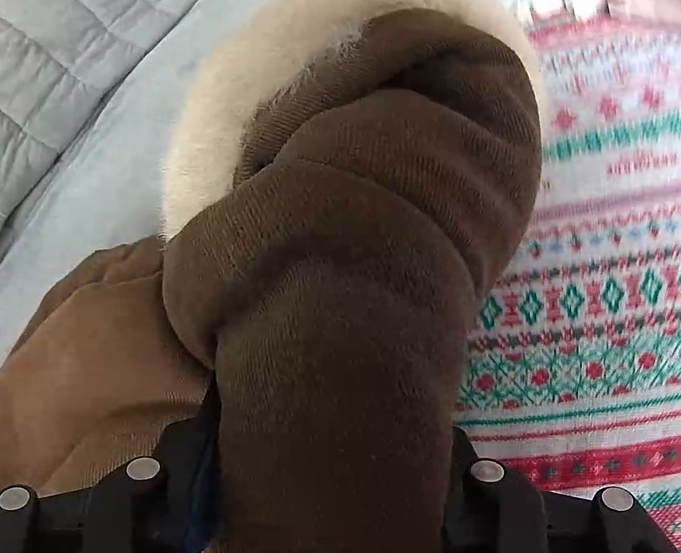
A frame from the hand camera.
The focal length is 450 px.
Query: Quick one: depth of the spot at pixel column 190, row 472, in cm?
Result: 7.7cm
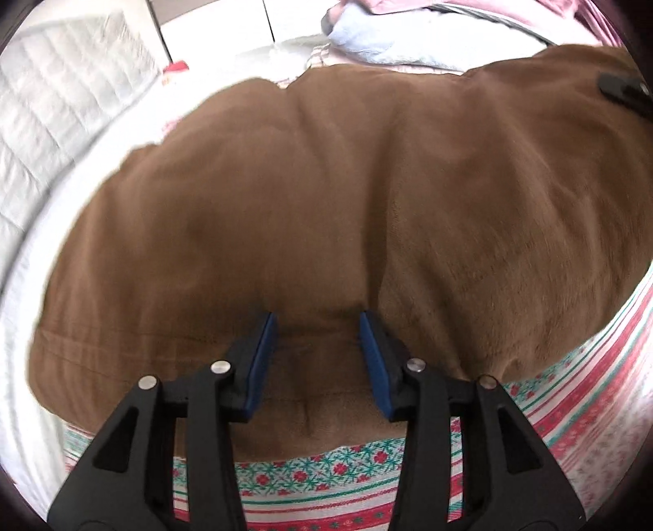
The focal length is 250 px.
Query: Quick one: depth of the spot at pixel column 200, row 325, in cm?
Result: 11.5cm
